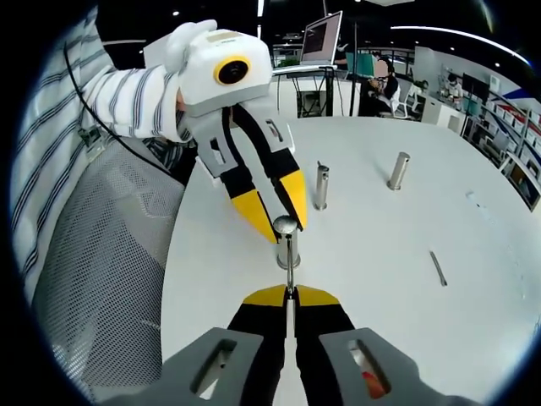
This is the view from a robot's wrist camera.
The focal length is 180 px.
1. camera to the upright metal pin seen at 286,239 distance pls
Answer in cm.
I'd say 14.8 cm.
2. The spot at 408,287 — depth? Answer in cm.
That's 14.8 cm.
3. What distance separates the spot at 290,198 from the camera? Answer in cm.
14.2 cm from the camera.
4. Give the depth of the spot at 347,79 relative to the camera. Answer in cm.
Close to 158.4 cm.
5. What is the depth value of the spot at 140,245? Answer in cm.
Its depth is about 19.4 cm.
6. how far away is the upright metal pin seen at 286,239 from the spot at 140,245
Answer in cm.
21.5 cm
